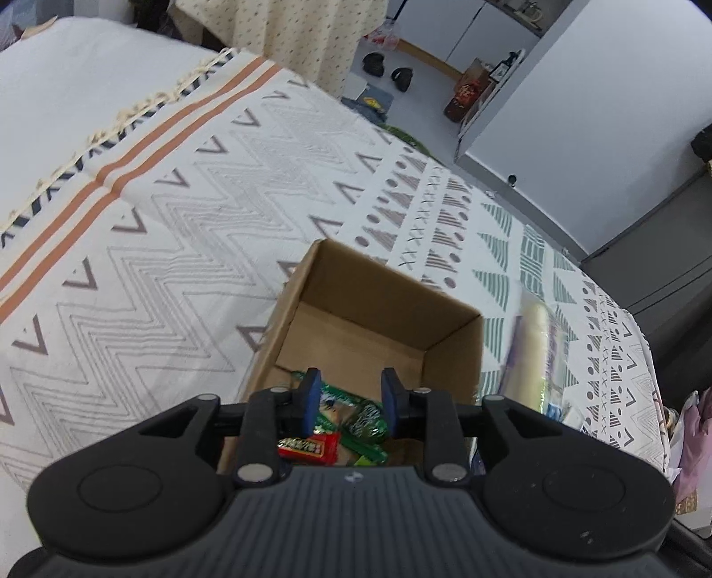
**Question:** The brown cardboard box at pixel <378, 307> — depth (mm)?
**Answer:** 295

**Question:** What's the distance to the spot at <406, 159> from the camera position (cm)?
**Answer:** 50.9

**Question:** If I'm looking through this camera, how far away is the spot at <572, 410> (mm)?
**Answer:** 383

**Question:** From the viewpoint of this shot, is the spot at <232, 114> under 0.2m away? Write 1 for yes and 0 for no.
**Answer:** 0

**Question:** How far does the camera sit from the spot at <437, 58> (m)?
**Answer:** 1.949

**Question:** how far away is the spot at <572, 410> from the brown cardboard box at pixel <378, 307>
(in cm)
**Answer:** 34.6

